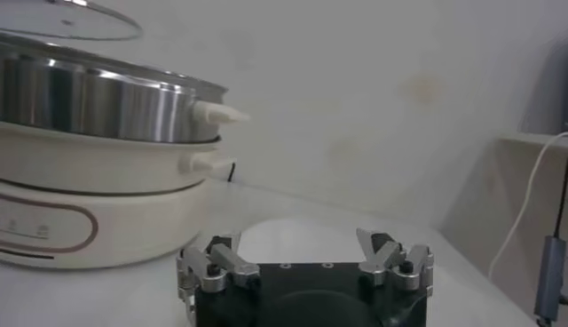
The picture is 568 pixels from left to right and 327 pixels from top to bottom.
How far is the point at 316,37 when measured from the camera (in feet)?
2.242

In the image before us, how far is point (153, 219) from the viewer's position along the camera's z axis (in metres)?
0.324

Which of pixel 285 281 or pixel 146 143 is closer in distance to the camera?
pixel 285 281

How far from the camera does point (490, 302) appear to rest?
42.3cm

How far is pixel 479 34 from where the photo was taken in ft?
2.139

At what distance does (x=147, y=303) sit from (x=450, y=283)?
1.328ft

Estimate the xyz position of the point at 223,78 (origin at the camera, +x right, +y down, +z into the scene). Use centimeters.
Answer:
(-15.5, -22.2, 71.9)

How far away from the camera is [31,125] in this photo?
25.3 centimetres

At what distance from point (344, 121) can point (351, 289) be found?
59.3cm

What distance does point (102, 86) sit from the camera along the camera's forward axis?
26.5 cm

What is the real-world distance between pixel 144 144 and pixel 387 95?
56.7cm

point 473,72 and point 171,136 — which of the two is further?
point 473,72

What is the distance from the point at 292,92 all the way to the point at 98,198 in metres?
0.508

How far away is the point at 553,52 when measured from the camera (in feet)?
2.136

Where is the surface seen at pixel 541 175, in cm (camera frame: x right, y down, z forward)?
(59.9, 1.5, 67.8)

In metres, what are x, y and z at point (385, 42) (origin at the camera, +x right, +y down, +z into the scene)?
(0.228, -0.290, 0.666)

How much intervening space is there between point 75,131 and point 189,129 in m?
0.109

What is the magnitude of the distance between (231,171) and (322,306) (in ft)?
2.070

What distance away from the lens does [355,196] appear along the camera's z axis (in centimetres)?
73.3

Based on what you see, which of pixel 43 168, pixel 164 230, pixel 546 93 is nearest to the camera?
pixel 43 168

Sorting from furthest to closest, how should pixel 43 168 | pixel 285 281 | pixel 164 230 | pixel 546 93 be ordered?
1. pixel 546 93
2. pixel 164 230
3. pixel 43 168
4. pixel 285 281

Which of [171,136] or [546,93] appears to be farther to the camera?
[546,93]

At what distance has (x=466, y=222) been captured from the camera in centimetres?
72.6
